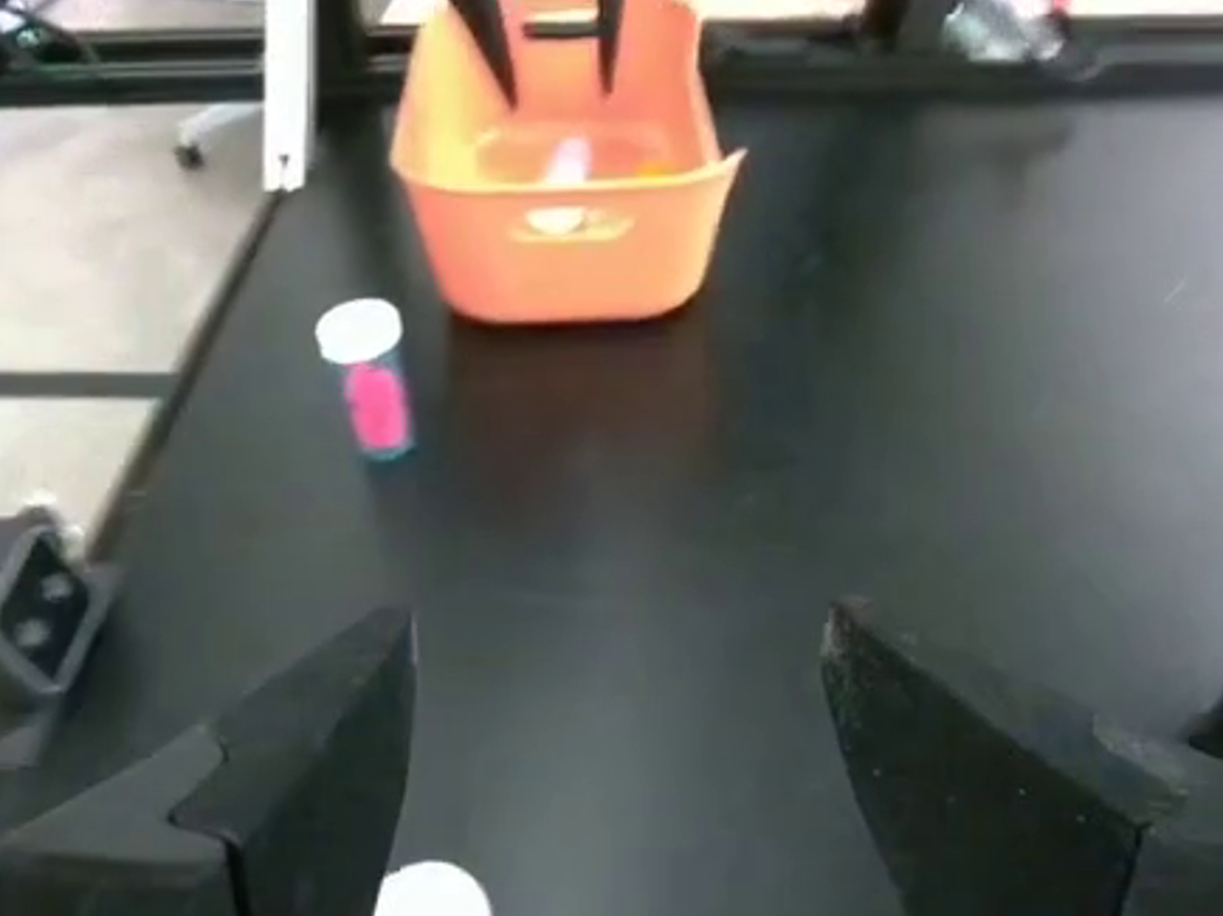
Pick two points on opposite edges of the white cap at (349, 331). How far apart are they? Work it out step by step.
Actual size: about 3.1 cm
Opposite edges: (317, 331), (401, 331)
Size in the image = 401 - 317 = 84 px
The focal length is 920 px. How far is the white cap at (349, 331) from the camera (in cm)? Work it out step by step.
Depth = focal length * actual size / size in the image = 920 * 3.1 / 84 = 34.0 cm
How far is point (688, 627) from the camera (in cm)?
31.1
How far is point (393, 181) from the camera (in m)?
0.517
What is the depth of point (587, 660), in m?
0.305
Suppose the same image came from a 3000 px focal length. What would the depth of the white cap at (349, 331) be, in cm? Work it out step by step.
Depth = focal length * actual size / size in the image = 3000 * 3.1 / 84 = 110.7 cm
